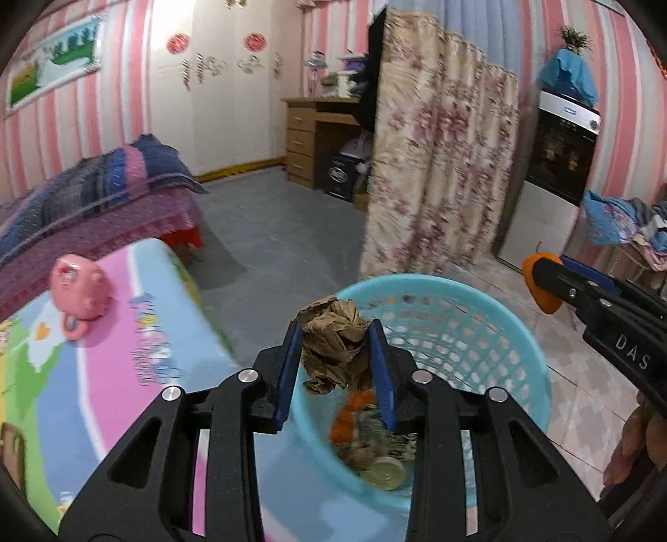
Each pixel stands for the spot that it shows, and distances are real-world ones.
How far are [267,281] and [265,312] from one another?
0.18m

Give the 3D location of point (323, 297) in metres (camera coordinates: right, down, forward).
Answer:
(-0.040, 0.124, 1.005)

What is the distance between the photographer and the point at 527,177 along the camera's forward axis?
96.4 cm

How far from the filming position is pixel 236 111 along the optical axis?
6.523 feet

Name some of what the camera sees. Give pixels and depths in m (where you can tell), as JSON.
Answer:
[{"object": "pink piggy bank", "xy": [79, 287]}, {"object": "turquoise basket", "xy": [492, 308], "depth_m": 0.254}, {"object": "tabletop", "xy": [124, 333], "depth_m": 0.204}]

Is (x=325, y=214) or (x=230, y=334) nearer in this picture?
(x=230, y=334)

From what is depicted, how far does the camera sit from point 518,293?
1.04m

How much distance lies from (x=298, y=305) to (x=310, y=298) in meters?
0.06

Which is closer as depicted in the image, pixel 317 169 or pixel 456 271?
pixel 456 271

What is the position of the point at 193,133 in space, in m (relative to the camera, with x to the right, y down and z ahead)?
(-1.243, -1.168, 1.822)

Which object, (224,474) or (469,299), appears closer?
(224,474)

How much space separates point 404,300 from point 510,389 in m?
0.17

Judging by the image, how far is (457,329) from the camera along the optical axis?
296 mm

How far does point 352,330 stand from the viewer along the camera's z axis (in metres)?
0.11

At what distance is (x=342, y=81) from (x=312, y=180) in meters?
0.86

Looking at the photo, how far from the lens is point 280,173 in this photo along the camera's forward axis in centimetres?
233.0

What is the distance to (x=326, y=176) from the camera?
1881 mm

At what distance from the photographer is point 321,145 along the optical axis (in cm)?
177.8
